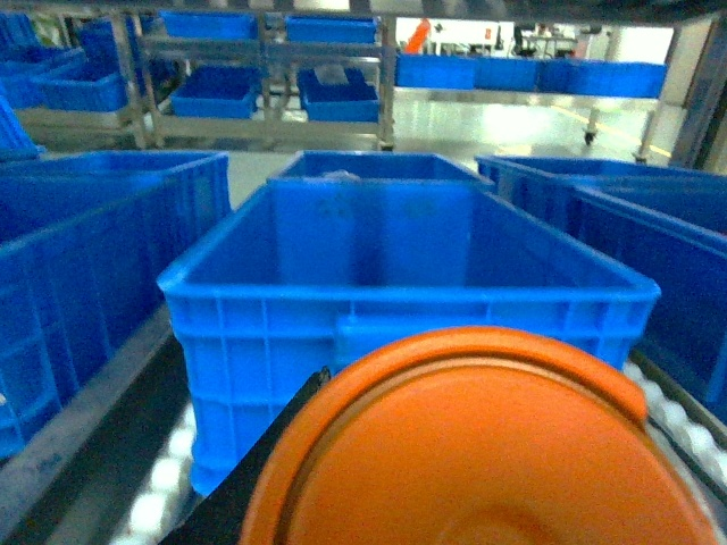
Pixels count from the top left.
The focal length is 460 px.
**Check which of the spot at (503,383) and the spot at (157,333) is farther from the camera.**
Looking at the spot at (503,383) and the spot at (157,333), the one further back is the spot at (157,333).

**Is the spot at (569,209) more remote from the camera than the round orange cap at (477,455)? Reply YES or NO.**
YES

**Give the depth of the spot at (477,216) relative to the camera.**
Along the camera's viewing axis, the spot at (477,216) is 26.2 inches out.

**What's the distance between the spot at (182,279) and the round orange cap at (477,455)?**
The spot at (182,279) and the round orange cap at (477,455) are 9.8 inches apart.

